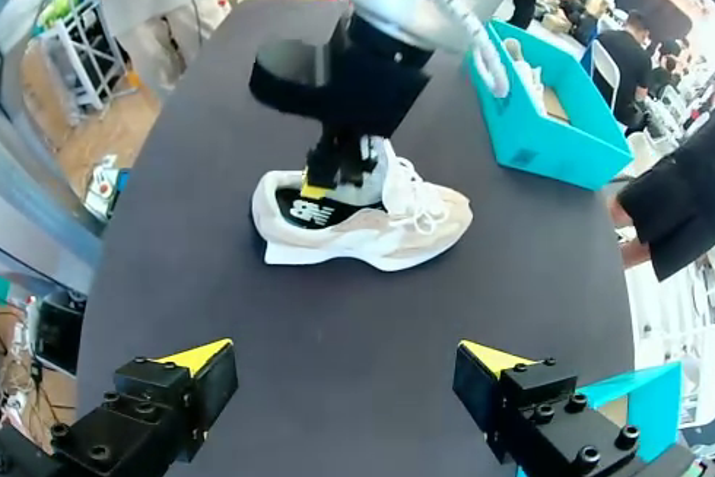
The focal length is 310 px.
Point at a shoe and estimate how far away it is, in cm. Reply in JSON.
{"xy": [418, 218], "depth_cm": 35.5}
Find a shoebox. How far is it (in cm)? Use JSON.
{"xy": [574, 142], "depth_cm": 41.7}
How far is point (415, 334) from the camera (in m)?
0.372
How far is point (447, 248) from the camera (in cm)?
38.8
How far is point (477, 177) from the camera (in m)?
0.491
